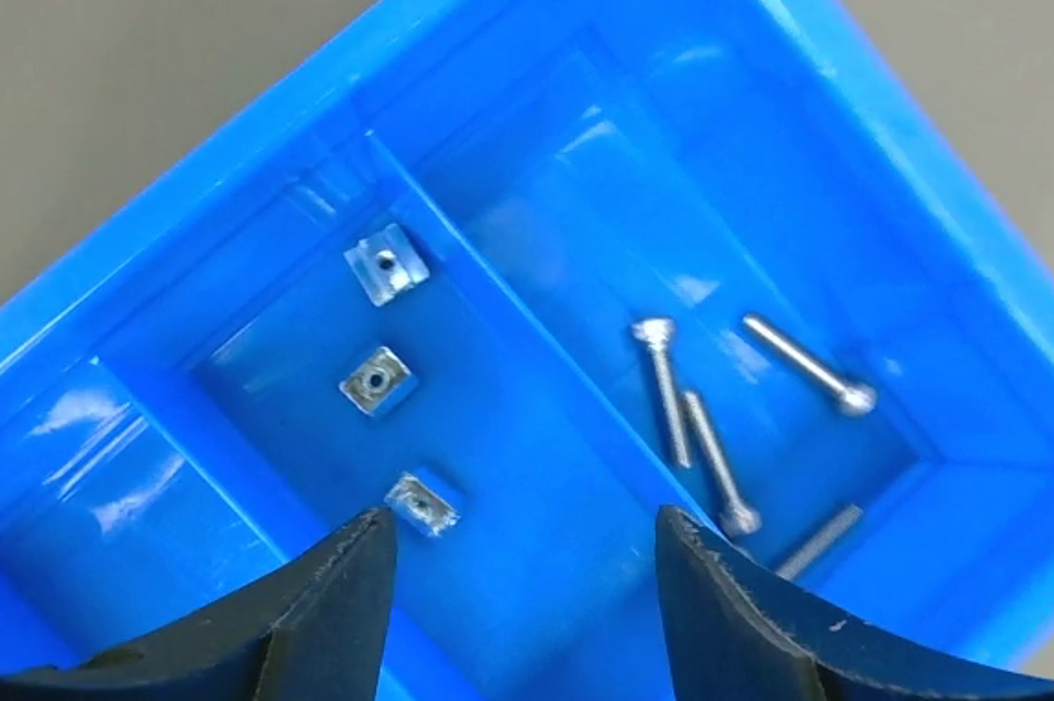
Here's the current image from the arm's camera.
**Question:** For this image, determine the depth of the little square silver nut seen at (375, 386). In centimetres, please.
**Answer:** 22 centimetres.

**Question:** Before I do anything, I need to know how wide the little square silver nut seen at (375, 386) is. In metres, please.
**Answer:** 0.02 metres.

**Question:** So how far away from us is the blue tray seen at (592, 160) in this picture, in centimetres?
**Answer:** 23 centimetres.

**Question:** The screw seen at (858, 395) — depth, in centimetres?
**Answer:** 23 centimetres.

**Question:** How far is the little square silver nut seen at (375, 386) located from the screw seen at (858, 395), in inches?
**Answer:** 6 inches.

